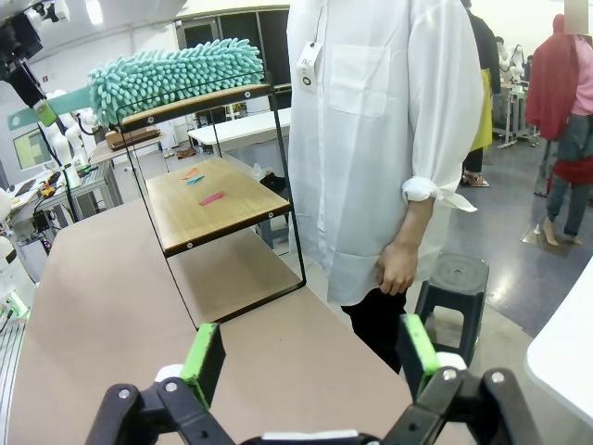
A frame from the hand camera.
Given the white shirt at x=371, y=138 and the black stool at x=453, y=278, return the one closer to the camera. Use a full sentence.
Comparing the white shirt at x=371, y=138 with the black stool at x=453, y=278, the nearer to the camera is the white shirt.
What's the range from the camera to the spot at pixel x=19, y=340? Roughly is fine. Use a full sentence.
Relative to the camera, the spot at pixel x=19, y=340 sits at a depth of 28 in.
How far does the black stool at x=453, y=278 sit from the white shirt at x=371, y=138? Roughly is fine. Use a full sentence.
The distance separating the white shirt at x=371, y=138 and the black stool at x=453, y=278 is roughly 33 in.
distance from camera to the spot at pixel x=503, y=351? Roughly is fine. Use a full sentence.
The distance from the camera to the spot at pixel x=503, y=351 comes out to 47 in.
